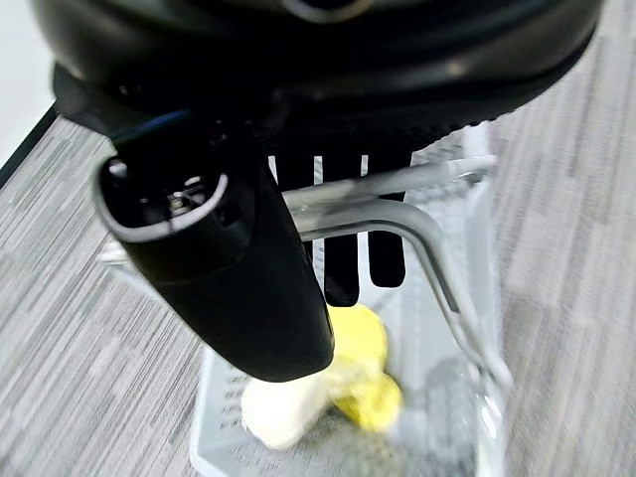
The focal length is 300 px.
> How much distance separates the camera from the surface at x=424, y=216 in inches? Just the number.
3.9
> So how far away from us is the surface at x=524, y=153 in this picture in inches? Just the number.
26.0
> Work out how far the surface at x=184, y=315 is from the camera's viewpoint. I need it in inches. Just the number.
2.5
> depth of the surface at x=523, y=137
I need it in inches. Just the number.
26.6
> Estimate the extra distance from the camera to the surface at x=588, y=382 compared with the surface at x=258, y=136. I need it in inches. Just the number.
16.5
